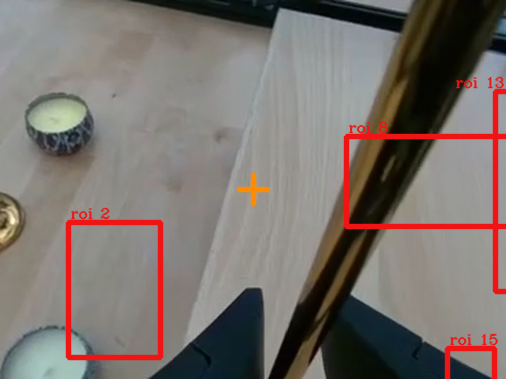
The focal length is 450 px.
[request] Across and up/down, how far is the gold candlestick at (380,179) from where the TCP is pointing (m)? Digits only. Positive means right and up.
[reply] +0.01, +0.04
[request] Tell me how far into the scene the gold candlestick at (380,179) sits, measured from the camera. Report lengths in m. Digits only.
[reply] 0.05
